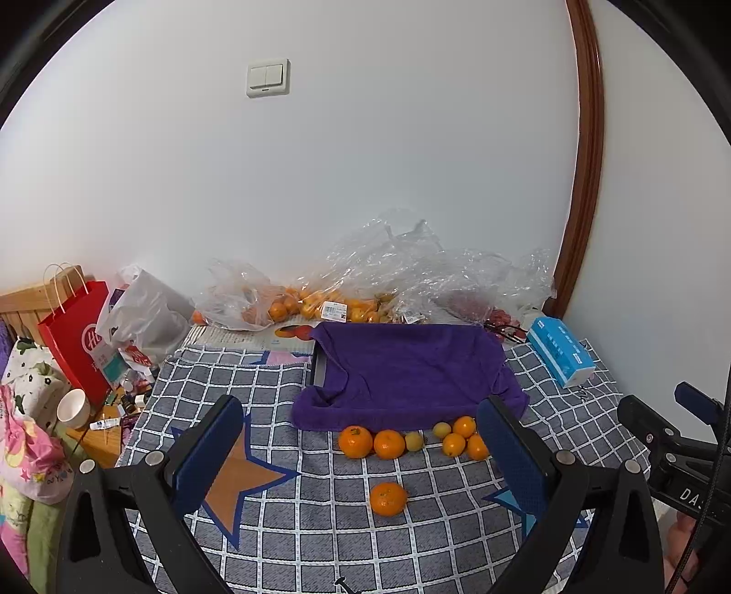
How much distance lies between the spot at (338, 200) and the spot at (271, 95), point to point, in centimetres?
Best guess: 27.9 centimetres.
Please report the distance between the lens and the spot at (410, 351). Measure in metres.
Around 0.506 metres.
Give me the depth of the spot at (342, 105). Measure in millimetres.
Approximately 443 millimetres.
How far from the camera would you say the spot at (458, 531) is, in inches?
Around 9.2 inches.
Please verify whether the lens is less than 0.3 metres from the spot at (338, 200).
No.
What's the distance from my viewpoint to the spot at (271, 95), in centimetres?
I'd estimate 41.3 centimetres.
